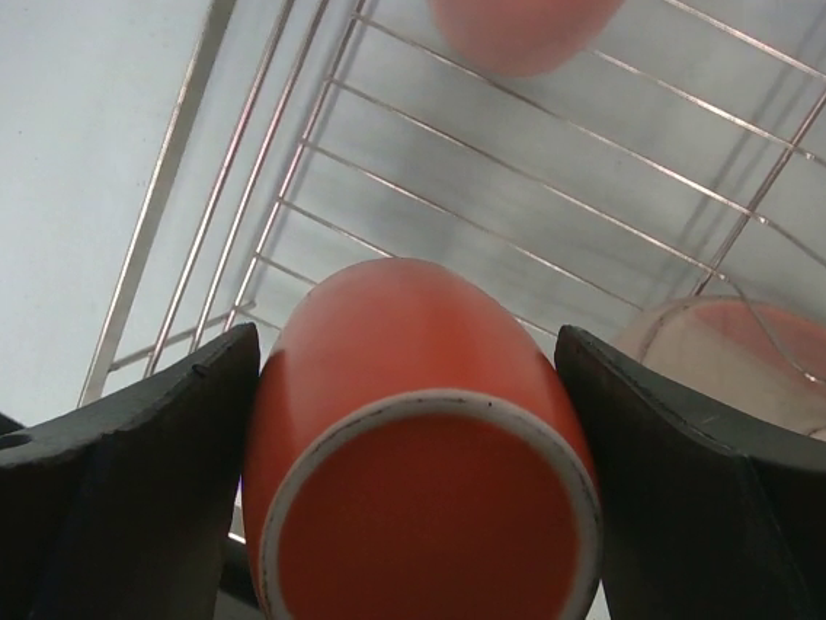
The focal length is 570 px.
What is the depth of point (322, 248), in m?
0.297
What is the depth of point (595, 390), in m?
0.113
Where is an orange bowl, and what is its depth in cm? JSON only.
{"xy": [418, 481], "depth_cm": 9.3}
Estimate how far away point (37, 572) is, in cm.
6.2
